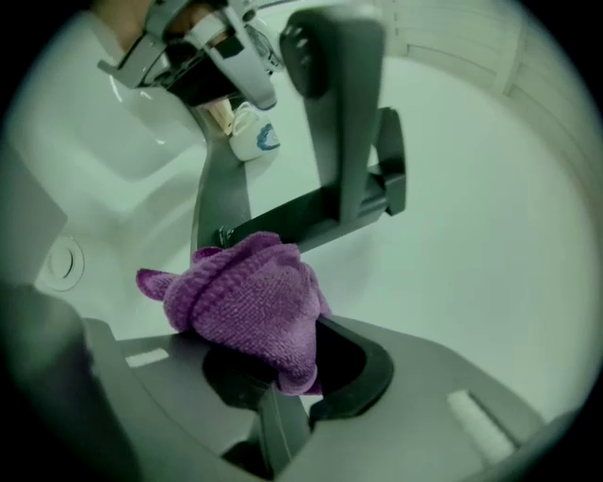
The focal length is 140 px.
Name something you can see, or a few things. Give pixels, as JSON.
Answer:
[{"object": "faucet", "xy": [340, 123]}, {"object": "cloth", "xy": [248, 304]}]

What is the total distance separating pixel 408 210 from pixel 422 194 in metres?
0.041

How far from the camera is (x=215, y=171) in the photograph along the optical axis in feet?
0.549

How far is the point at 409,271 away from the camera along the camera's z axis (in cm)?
14.2

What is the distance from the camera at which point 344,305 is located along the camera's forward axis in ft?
0.492

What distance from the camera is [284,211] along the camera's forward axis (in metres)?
0.115

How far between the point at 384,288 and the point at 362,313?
3.8 centimetres

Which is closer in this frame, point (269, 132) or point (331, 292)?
point (331, 292)

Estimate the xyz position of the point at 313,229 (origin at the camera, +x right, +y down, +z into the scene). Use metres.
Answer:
(0.008, -0.008, 0.106)

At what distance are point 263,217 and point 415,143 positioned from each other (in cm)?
31.5

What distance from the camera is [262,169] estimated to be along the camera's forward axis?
276mm

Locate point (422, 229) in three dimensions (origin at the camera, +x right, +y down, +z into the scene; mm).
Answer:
(155, -14, 153)

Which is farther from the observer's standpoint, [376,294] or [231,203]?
[231,203]

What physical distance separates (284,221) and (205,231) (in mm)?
75

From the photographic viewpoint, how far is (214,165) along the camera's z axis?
0.559 ft

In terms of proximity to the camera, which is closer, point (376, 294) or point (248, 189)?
point (376, 294)

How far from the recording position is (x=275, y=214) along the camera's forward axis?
116 mm

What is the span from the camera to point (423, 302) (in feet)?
0.409
